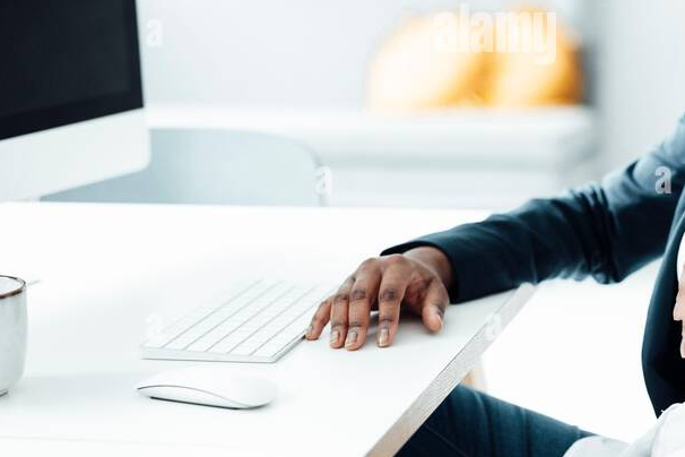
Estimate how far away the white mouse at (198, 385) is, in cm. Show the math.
Opposite edges: (135, 387), (277, 390)
Real size ≈ 11.2 cm
Size in pixels = √((277 - 135)² + (390 - 387)²) = 142 px
Focal length ≈ 1360 px
Distance from the camera = focal length · real size / size in pixels = 1360 · 11.2 / 142 = 107.3 cm
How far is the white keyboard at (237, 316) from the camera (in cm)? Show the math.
Opposite edges: (144, 356), (332, 287)
Real size ≈ 18.6 cm
Size in pixels = √((332 - 144)² + (356 - 287)²) = 200 px
Distance from the camera = focal length · real size / size in pixels = 1360 · 18.6 / 200 = 126.5 cm
